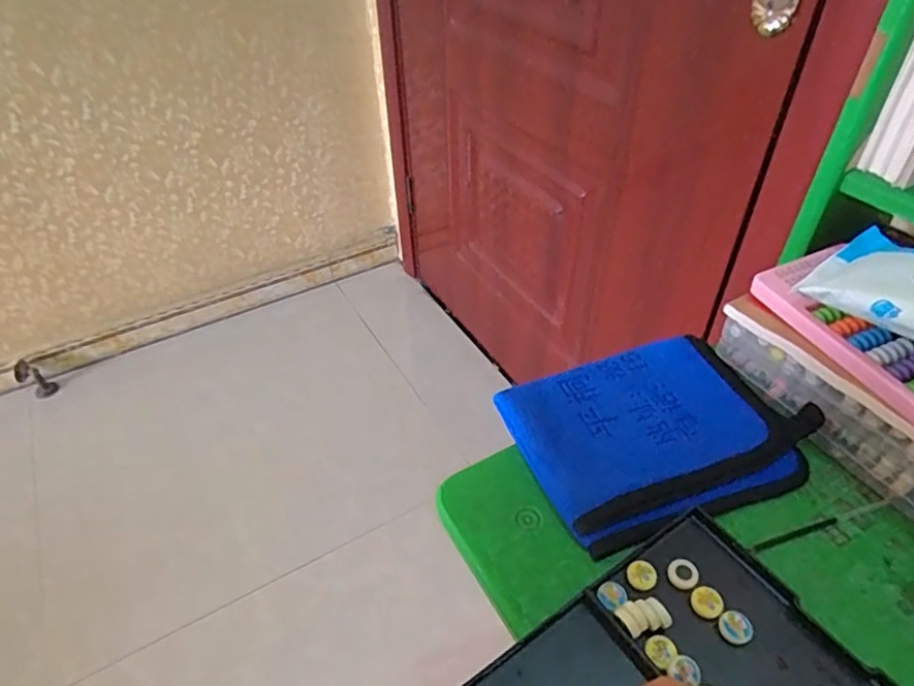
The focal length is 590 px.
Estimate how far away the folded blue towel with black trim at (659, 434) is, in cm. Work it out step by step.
Endpoints: (547, 499), (818, 406)
Real size ≈ 22.0 cm
Size in the image = √((818 − 547)² + (499 − 406)²) = 287 px
Distance from the camera = focal length × real size ÷ size in the image = 590 × 22.0 ÷ 287 = 45.2 cm
